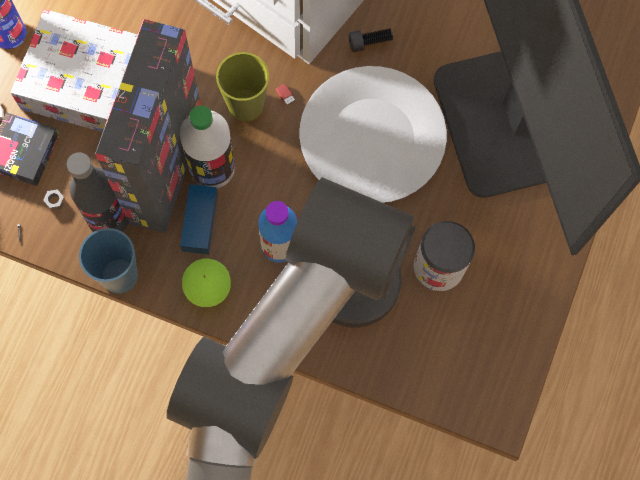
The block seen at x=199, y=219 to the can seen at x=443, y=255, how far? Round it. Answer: Roughly 0.4 m.
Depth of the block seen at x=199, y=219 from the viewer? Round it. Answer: About 1.6 m from the camera.
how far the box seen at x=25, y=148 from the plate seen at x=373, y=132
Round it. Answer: It's about 0.5 m.
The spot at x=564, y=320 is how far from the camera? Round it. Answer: 1.6 m.
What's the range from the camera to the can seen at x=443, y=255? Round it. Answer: Approximately 1.5 m.
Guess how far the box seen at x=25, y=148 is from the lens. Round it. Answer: 1.6 m or so.
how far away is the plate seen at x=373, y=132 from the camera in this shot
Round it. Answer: I'd estimate 1.7 m.
